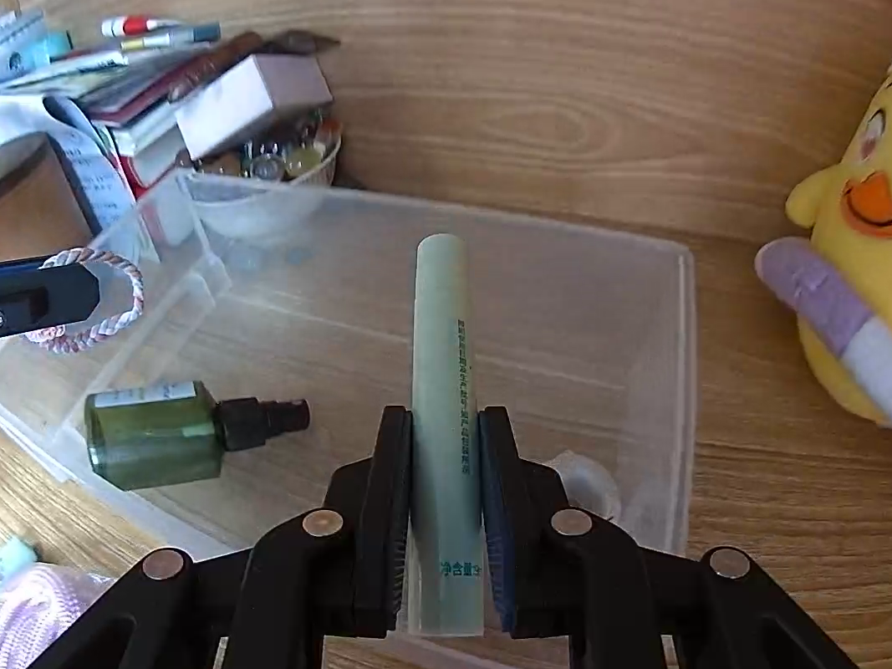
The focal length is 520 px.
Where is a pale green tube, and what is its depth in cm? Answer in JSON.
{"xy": [440, 379], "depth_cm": 11.8}
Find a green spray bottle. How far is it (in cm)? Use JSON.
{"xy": [172, 429], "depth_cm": 17.6}
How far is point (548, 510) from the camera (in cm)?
8.1
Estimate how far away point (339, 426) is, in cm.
22.3
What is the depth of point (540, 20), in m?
0.255
